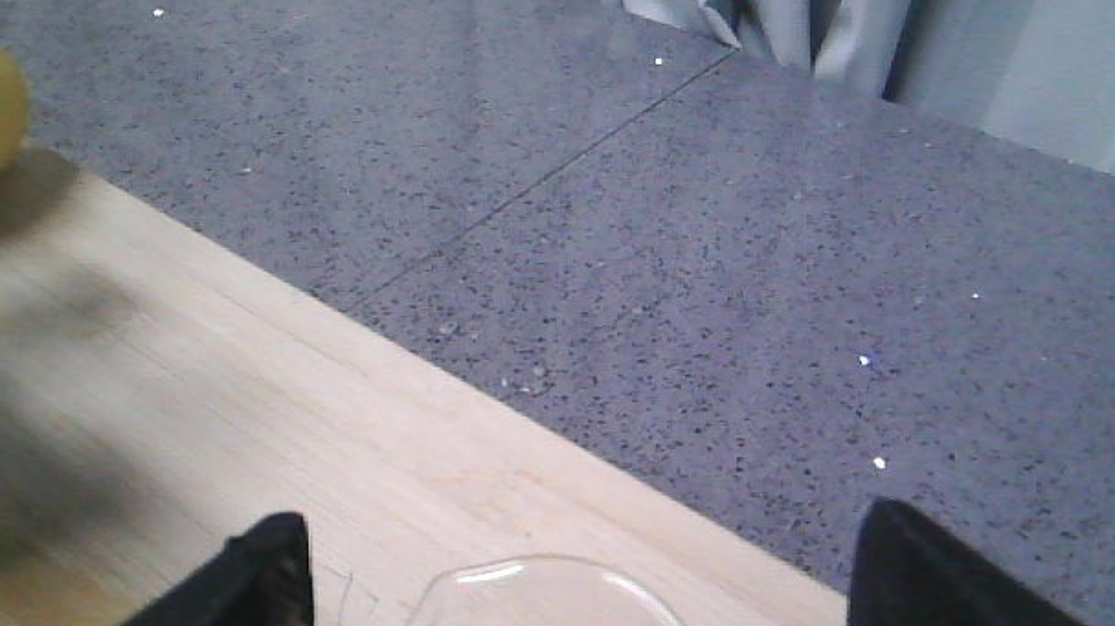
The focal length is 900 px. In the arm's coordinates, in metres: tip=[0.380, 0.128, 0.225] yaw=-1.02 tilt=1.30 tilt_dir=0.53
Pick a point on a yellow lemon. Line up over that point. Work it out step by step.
Yellow lemon: at (13, 96)
Spot straight below the gripper: below the image
Error right in the image: about -0.183 m
Error up in the image: about 0.206 m
Image right, in the arm's axes = (cos(yaw), sin(yaw)) = (cos(-1.02), sin(-1.02)) = (0.523, -0.852)
Image up, in the arm's axes = (-sin(yaw), cos(yaw)) = (0.852, 0.523)
Move = error right * image right + error up * image up = -0.183 * (0.523, -0.852) + 0.206 * (0.852, 0.523) = (0.080, 0.264) m
New position = tip + move = (0.380, 0.128) + (0.080, 0.264) = (0.460, 0.392) m
Length of the move = sqrt(0.080^2 + 0.264^2) = 0.276 m
Already lined up (within 0.02 m)? 0.276 >= 0.02, so no
